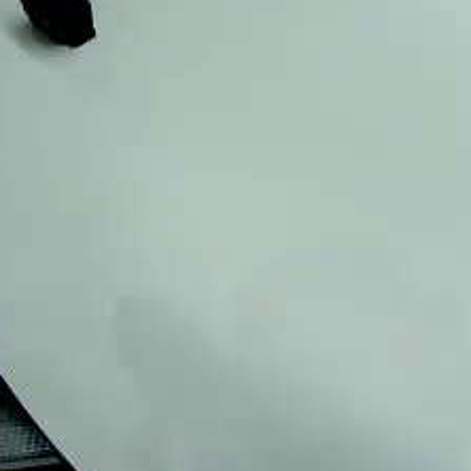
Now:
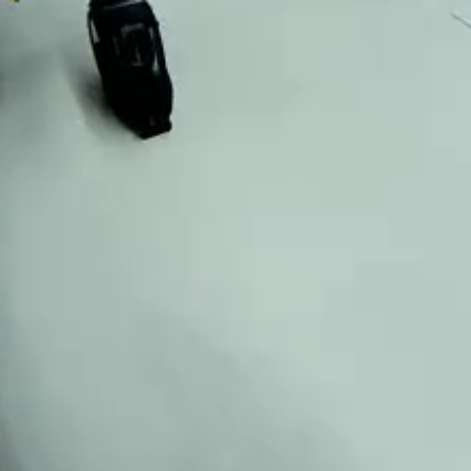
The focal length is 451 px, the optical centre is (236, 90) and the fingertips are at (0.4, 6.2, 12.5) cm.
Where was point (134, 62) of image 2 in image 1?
out of view
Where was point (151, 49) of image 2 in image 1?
out of view
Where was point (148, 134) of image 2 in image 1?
[78, 43]
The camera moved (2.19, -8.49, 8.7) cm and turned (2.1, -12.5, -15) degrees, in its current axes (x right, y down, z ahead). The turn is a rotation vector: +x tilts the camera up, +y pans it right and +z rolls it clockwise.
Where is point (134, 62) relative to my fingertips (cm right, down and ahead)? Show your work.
In image 1: out of view, so can't triangulate
Depth by eye ~ 30.2 cm
Right of the camera = (x - centre x) * depth / focal length = (134 - 236) * 30.2 / 451 = -6.8 cm
Down from the camera = (y - centre y) * depth / focal length = (62 - 90) * 30.2 / 451 = -1.9 cm
From the fingertips = (right, down, depth) - fingertips = (-6.8, -1.9, 30.2) - (0.4, 6.2, 12.5) = (-7.2, -8.1, 17.7) cm
Between the fingers? no
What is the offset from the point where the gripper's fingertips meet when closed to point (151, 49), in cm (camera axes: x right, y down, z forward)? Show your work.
In image 1: out of view, so can't triangulate
Depth by eye ~ 30.6 cm
Right of the camera = (x - centre x) * depth / focal length = (151 - 236) * 30.6 / 451 = -5.8 cm
Down from the camera = (y - centre y) * depth / focal length = (49 - 90) * 30.6 / 451 = -2.8 cm
From the fingertips = (right, down, depth) - fingertips = (-5.8, -2.8, 30.6) - (0.4, 6.2, 12.5) = (-6.2, -9.0, 18.1) cm
Between the fingers? no
